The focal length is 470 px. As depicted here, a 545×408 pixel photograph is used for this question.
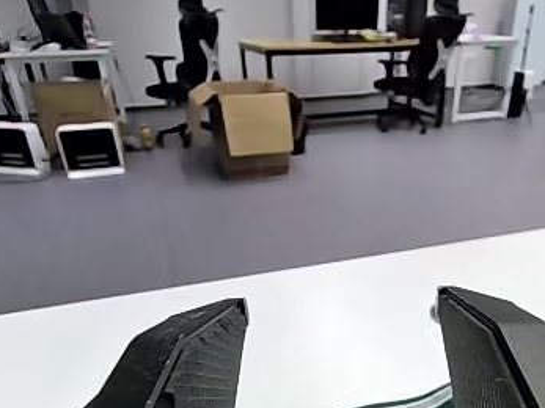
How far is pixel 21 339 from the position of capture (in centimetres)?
40.9

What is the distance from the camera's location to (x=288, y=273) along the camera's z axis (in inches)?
19.49

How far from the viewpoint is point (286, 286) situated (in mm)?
471

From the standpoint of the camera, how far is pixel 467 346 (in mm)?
77

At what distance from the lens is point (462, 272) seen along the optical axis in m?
0.479

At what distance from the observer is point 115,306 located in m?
0.452

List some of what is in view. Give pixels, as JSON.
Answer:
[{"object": "cardboard box", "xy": [256, 126]}]

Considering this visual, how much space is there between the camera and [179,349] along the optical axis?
70 millimetres
